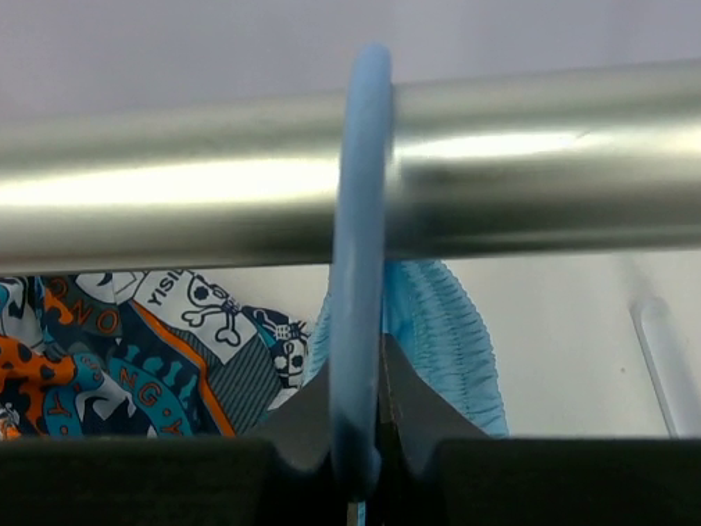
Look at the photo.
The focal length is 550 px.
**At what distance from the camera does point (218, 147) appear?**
10.4 cm

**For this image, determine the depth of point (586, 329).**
53.0 cm

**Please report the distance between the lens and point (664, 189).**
9.0 cm

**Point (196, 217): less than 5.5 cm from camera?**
nope

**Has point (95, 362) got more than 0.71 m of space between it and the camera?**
nope

